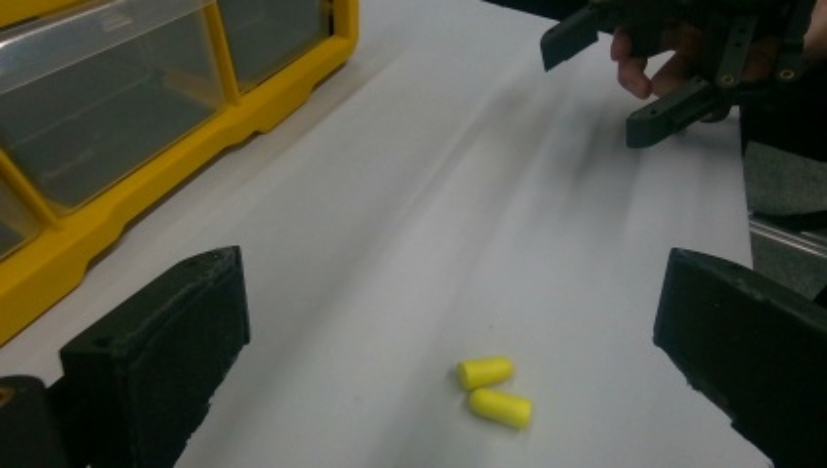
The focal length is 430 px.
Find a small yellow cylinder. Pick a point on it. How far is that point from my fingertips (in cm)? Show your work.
Where the fingertips would meet: pixel (449, 262), depth ≈ 11.4 cm
Small yellow cylinder: pixel (480, 373), depth ≈ 18.3 cm
Ahead = object depth − fingertip depth = 18.3 − 11.4 = 6.9 cm
Right of the fingertips ≈ 1.9 cm
Down from the fingertips ≈ 5.3 cm
Distance = √(ahead² + right² + down²) = √(6.9² + 1.9² + 5.3²) = 8.9 cm
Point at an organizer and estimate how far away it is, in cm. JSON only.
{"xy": [145, 82], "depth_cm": 20.9}
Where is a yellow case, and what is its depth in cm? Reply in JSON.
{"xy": [43, 268], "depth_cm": 18.5}
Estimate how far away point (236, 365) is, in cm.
18.7
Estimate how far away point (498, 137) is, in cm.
31.4
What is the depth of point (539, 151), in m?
0.308
